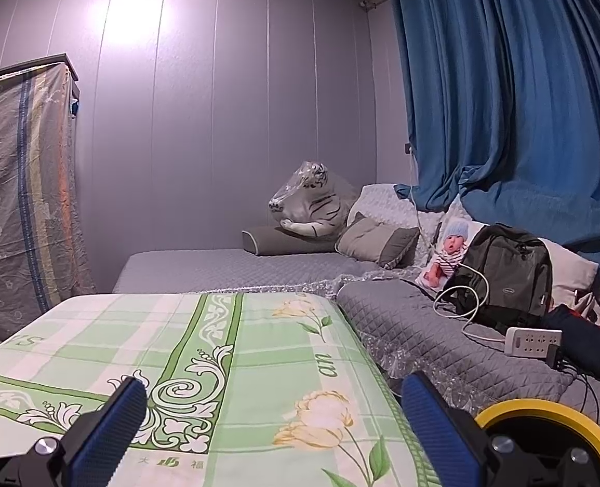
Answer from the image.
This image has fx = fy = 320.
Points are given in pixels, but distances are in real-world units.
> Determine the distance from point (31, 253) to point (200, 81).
Around 5.0 ft.
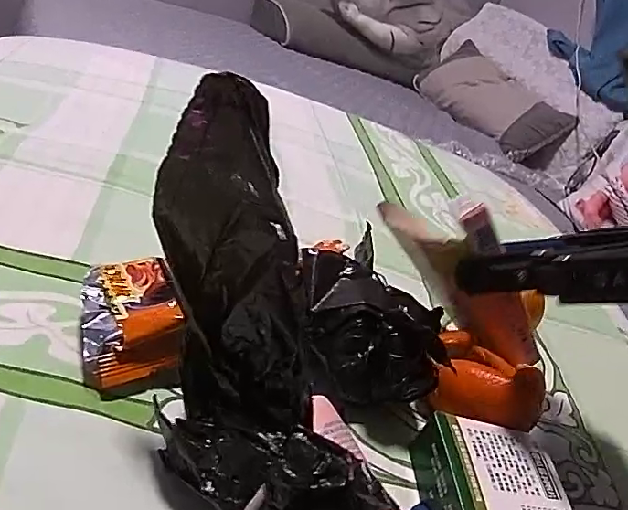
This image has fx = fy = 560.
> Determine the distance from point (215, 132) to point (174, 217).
Around 0.1 ft.
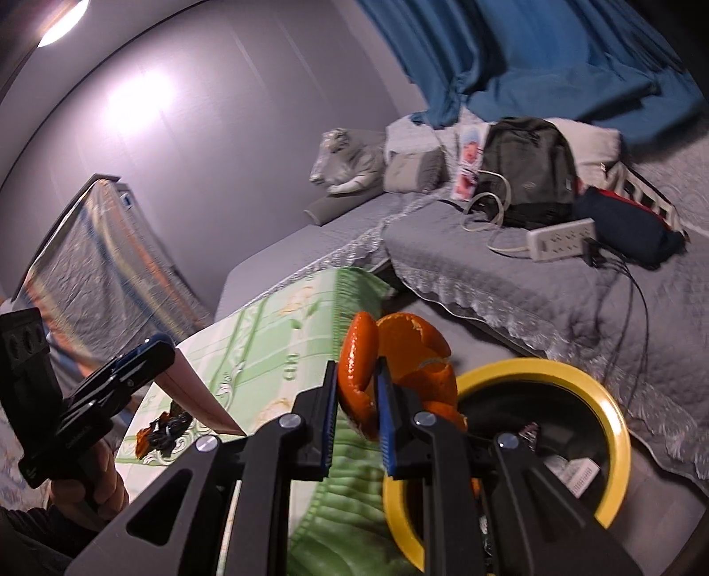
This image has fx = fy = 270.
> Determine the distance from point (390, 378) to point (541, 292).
Around 1.9 ft.
